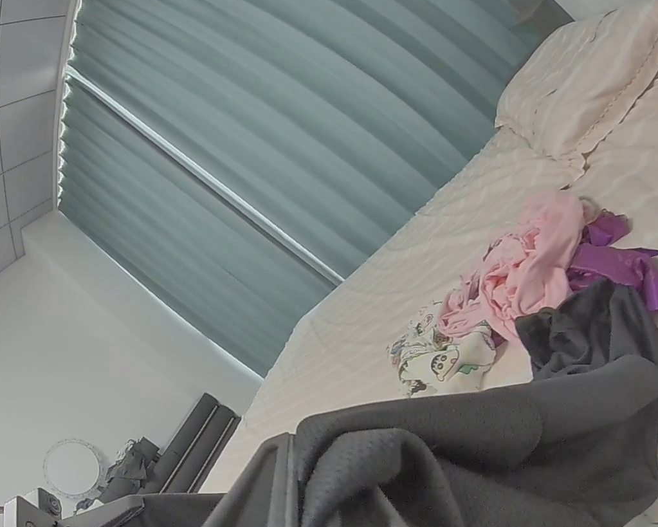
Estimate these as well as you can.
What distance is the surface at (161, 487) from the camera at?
I'd estimate 201.6 cm.
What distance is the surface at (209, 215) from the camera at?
I'd estimate 221.1 cm.
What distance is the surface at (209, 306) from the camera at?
I'd estimate 278.0 cm.
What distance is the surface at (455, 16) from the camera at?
I'd estimate 122.3 cm.
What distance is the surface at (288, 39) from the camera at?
I'd estimate 144.2 cm.
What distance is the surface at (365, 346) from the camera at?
I'd estimate 94.6 cm.
